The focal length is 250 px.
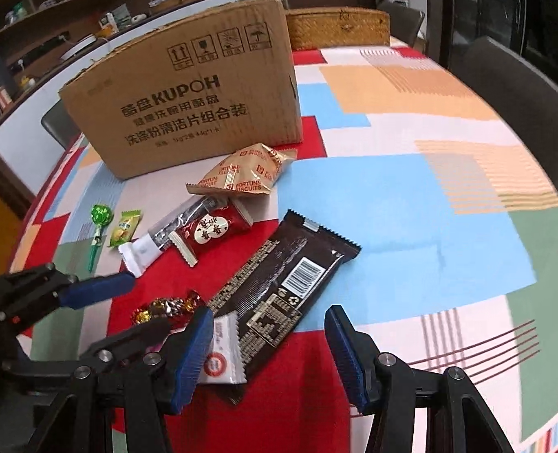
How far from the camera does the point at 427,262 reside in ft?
0.516

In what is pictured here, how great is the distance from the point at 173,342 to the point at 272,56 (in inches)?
7.95

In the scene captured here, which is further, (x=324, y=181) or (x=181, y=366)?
(x=324, y=181)

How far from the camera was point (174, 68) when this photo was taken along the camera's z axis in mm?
166

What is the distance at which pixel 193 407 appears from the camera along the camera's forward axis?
12.2cm

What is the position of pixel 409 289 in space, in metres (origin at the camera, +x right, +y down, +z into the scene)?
(0.088, 0.041, 0.149)

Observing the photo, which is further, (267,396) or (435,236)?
(435,236)

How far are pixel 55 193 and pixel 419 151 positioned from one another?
21.87 inches

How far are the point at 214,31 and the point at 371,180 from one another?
0.180 meters

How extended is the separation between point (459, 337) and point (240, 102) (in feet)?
0.823

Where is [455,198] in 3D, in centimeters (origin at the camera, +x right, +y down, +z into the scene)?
(15.8, -2.8, 18.4)

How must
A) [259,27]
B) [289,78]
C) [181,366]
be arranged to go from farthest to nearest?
1. [289,78]
2. [259,27]
3. [181,366]

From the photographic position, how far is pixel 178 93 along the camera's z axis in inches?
7.36

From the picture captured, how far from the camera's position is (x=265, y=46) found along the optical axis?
159 millimetres

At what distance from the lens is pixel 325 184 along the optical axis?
0.213 meters

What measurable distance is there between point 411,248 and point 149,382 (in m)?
0.177

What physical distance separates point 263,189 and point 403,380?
0.502 ft

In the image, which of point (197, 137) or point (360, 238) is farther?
point (197, 137)

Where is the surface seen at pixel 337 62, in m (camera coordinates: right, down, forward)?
(0.111, -0.306, 0.388)

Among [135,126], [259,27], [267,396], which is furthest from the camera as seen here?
[135,126]

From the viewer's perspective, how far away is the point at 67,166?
366 mm

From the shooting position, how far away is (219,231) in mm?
182

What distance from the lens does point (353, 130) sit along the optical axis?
10.00 inches
